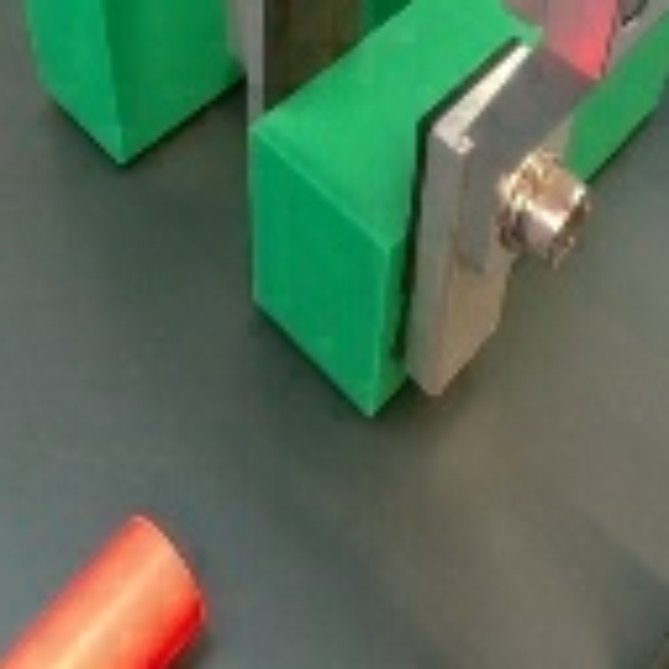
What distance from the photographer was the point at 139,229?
167mm

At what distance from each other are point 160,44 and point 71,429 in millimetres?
73

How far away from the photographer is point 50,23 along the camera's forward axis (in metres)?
0.183

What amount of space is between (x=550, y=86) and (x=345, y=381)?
0.171 ft

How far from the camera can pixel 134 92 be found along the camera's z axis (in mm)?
180

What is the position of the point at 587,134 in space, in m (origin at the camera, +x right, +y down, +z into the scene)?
(0.051, -0.030, 0.172)

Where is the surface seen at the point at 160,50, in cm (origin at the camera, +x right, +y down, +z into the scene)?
(-3.8, -4.6, 18.3)

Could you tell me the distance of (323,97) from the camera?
0.148m

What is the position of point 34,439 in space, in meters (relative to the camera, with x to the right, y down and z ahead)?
(-0.051, 0.014, 0.139)

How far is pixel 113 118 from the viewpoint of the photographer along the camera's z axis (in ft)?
0.577

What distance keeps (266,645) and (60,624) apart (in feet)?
0.105

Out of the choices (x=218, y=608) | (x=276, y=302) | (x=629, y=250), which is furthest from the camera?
(x=629, y=250)

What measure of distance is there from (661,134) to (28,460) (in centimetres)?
14.7

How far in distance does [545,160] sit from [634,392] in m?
0.048

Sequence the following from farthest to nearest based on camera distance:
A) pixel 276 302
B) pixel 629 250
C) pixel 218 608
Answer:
1. pixel 629 250
2. pixel 276 302
3. pixel 218 608

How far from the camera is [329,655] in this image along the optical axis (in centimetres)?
12.1

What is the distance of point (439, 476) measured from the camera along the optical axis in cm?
14.0

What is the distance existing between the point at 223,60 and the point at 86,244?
49 mm

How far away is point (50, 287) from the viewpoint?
0.516 feet

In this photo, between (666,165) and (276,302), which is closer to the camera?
(276,302)

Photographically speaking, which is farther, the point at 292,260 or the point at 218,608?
the point at 292,260

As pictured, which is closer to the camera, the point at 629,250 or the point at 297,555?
the point at 297,555

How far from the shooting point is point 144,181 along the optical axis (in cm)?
17.5
